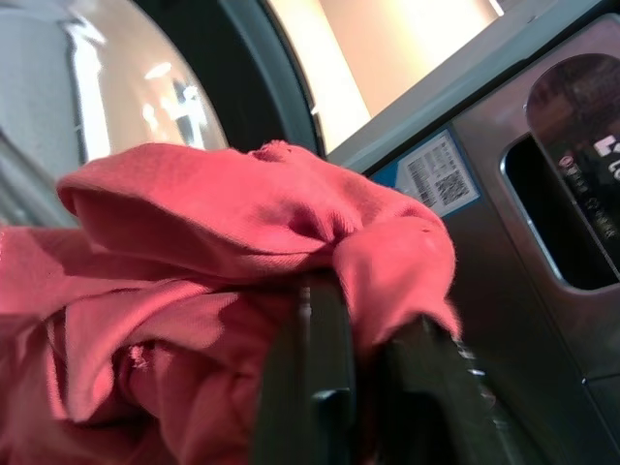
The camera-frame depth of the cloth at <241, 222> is 4 in.
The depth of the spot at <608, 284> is 8 in.
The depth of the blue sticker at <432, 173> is 10 in.
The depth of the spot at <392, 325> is 3 in.
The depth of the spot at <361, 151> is 11 in.
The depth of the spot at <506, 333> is 9 in.
